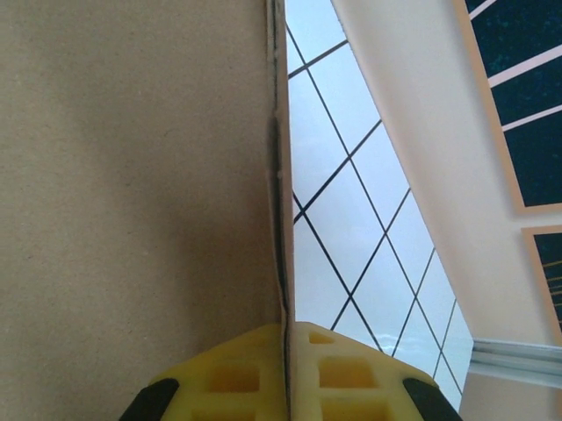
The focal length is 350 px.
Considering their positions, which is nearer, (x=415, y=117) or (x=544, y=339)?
(x=415, y=117)

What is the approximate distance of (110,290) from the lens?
0.152 m

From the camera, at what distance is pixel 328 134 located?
34.1cm

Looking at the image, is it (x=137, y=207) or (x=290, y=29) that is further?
(x=290, y=29)

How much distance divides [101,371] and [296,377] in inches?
4.82

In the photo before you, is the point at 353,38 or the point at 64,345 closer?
the point at 64,345

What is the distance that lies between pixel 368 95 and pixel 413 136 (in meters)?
0.086

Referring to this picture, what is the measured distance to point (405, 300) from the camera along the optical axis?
40.9 cm

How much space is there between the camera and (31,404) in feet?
0.447

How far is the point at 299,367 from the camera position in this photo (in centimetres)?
6.7

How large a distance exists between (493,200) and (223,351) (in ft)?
1.524

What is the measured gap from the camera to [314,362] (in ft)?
0.227

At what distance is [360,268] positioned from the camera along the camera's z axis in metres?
0.350

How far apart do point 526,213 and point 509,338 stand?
0.243 metres

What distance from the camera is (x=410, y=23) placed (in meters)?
0.376

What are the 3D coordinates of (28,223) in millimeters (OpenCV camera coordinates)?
(-104, 4, 141)

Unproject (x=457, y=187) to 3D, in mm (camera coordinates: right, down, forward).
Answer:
(232, -35, 454)
